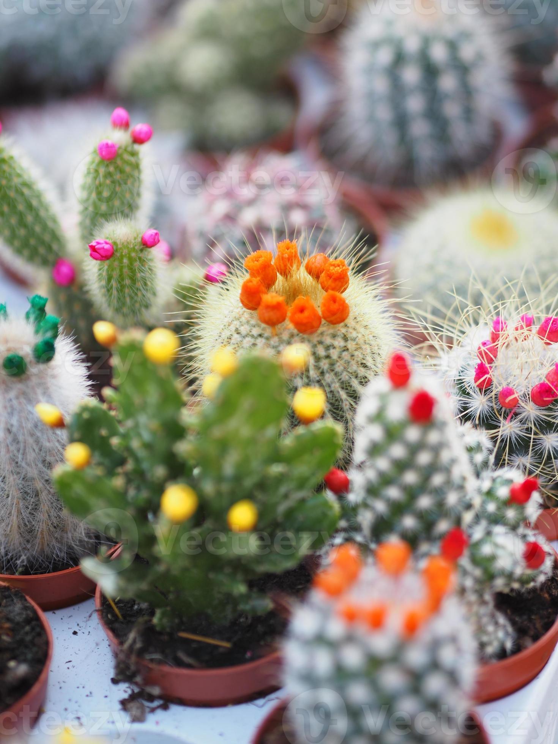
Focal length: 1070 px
In this image, the depth of the terracotta pot at pixel column 204, row 678 is roughly 288 mm.
The spot at column 135, row 349 lies at a distance from the terracotta pot at pixel column 204, row 678 of about 93 mm.
In this image, the depth of the spot at column 316, row 510 is roughly 280 mm.
Of the spot at column 64, row 377 and the spot at column 135, row 349, the more distant from the viewpoint is the spot at column 64, row 377.
The distance from the camera to the spot at column 416, row 519 is 274 mm.
